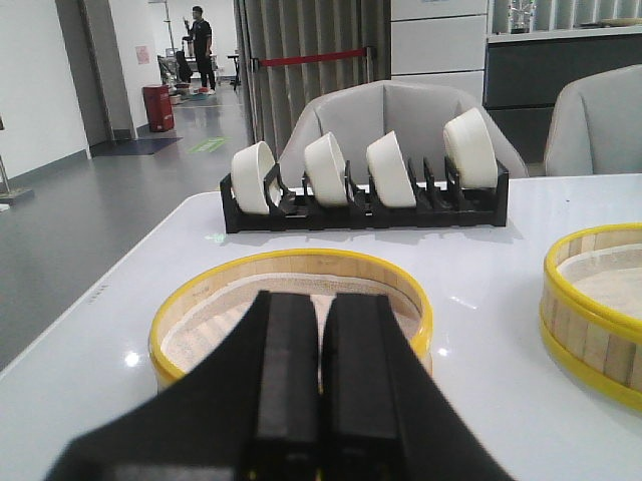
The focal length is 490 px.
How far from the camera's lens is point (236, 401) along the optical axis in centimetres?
7.5

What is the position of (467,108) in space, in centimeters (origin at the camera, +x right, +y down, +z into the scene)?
(29.0, -21.7, 97.9)

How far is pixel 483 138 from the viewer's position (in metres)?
0.649

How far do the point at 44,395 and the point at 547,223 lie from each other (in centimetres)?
62.0

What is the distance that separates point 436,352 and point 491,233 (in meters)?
0.282

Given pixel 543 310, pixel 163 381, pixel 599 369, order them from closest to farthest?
pixel 163 381, pixel 599 369, pixel 543 310

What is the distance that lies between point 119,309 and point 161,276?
79 millimetres

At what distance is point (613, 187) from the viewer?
0.801 meters

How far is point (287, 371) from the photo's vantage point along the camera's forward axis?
0.085 m

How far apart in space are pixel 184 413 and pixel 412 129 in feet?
3.247

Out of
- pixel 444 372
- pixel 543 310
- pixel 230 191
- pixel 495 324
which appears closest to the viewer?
pixel 444 372

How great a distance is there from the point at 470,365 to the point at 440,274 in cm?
16.5

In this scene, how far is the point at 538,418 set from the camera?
350 millimetres

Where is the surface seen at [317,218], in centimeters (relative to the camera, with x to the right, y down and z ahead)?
(-0.6, 0.1, 70.8)

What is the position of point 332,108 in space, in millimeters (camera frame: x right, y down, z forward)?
(22, -227, 1018)

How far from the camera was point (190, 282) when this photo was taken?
44.3cm

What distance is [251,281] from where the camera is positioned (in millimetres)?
487

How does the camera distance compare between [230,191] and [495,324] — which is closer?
[495,324]

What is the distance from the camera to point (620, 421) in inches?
13.46

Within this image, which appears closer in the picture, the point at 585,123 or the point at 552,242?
the point at 552,242

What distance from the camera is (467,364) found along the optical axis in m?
0.411

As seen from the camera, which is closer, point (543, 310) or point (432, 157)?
point (543, 310)

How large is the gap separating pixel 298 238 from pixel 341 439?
0.621 m
